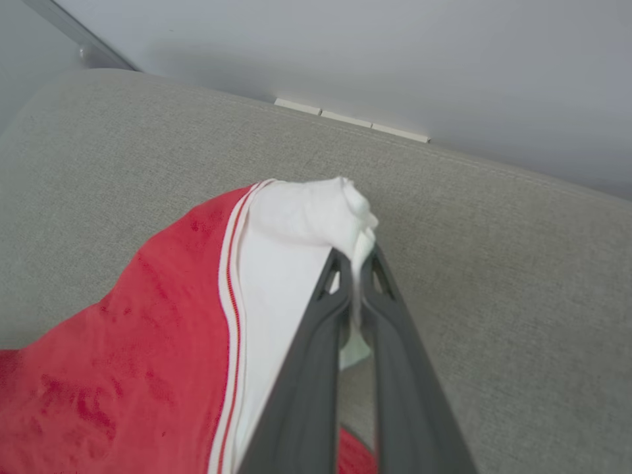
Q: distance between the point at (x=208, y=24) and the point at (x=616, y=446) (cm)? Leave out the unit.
52.6

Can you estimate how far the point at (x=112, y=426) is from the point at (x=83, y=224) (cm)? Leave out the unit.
18.2

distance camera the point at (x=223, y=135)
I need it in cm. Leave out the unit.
30.9

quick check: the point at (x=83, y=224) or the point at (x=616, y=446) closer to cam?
point at (x=616, y=446)

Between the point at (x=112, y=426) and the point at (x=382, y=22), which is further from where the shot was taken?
point at (x=382, y=22)

